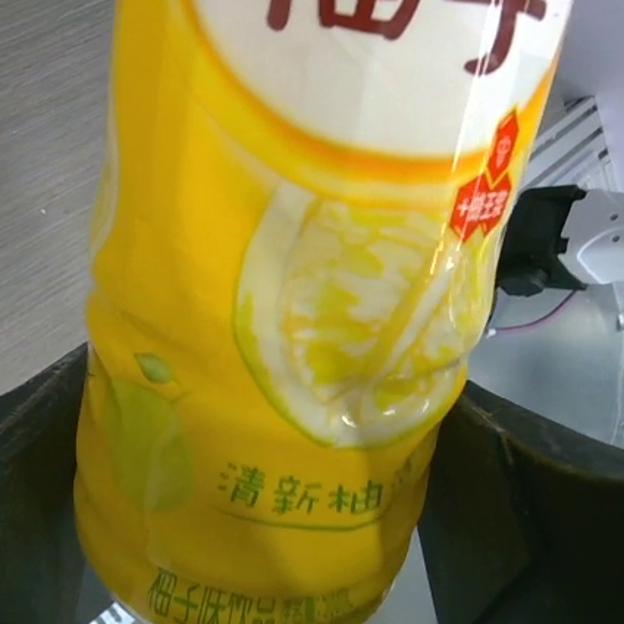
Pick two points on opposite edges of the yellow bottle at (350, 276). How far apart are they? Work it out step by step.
Actual size ≈ 6.2 cm
Edge pixels: (91, 248), (491, 292)
Apparent size = √((491 − 91)² + (292 − 248)²) = 402 px
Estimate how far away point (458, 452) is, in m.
0.100
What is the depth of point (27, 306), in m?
0.386
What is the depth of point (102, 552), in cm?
10.2
